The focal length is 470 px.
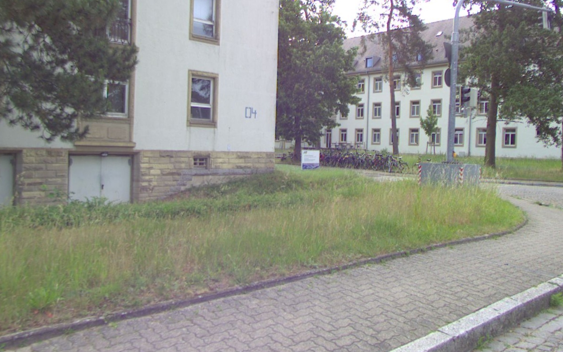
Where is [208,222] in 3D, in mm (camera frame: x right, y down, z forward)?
(-1114, 678, 7155)

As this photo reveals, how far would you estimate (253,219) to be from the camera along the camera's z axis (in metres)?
7.18

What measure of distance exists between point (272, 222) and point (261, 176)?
533 inches

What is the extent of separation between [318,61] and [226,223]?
28733 millimetres

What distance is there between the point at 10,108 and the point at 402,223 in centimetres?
691

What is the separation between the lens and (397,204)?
902 cm

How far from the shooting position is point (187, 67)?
1888 cm

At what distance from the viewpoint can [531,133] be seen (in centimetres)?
5210

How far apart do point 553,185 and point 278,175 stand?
11813mm

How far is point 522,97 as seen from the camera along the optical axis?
2561 cm

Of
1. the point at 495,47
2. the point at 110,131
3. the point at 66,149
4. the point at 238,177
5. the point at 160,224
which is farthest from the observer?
the point at 495,47

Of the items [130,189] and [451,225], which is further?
[130,189]

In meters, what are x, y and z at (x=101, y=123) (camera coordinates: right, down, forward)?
(-6.53, -1.82, 16.62)

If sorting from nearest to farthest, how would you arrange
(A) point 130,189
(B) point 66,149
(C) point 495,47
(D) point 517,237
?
(D) point 517,237 < (B) point 66,149 < (A) point 130,189 < (C) point 495,47

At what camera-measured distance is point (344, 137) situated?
70802mm

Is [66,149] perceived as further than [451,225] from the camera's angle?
Yes

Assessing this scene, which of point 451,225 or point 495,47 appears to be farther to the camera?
point 495,47

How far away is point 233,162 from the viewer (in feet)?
68.3

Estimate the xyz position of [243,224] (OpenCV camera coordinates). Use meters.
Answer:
(-0.58, 0.69, 7.07)

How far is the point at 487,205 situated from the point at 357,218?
3601 mm

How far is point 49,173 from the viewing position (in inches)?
611

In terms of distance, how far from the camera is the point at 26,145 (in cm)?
1496

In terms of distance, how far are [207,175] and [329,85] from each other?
16.4 metres
